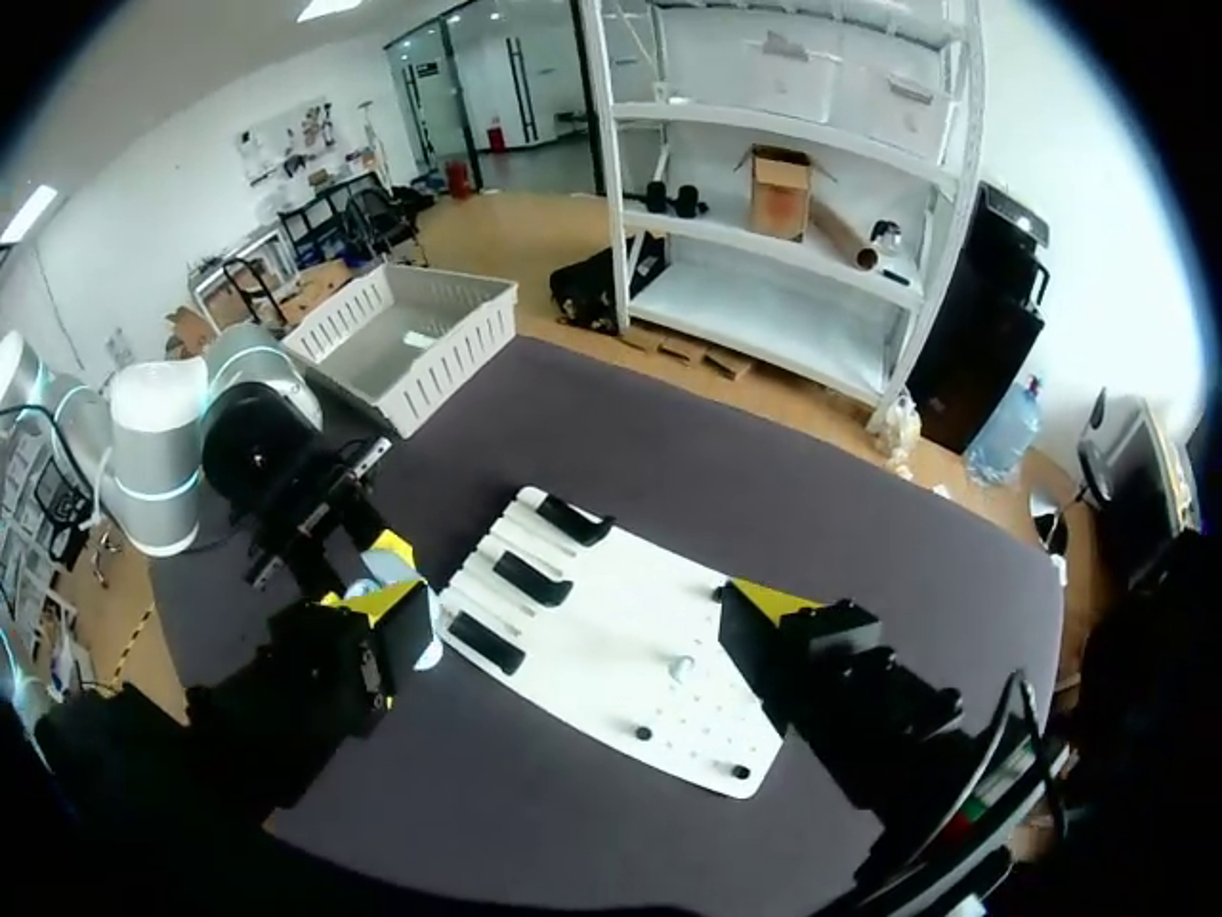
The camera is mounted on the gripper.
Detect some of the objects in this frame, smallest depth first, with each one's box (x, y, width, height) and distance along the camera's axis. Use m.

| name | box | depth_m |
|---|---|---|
| white perforated board | [439, 487, 344, 312] | 0.267 |
| white plastic basket | [284, 266, 233, 171] | 0.572 |
| brown cardboard box | [750, 145, 61, 96] | 0.889 |
| brown cardboard tube | [810, 199, 68, 72] | 0.925 |
| white metal shelf | [624, 203, 298, 108] | 1.151 |
| white metal shelf | [630, 262, 258, 145] | 1.348 |
| brown cardboard box | [705, 346, 49, 34] | 1.501 |
| brown cardboard box | [659, 332, 49, 33] | 1.573 |
| black backpack | [550, 233, 116, 101] | 1.708 |
| black office chair | [344, 187, 84, 80] | 2.045 |
| brown cardboard box | [281, 260, 70, 67] | 2.333 |

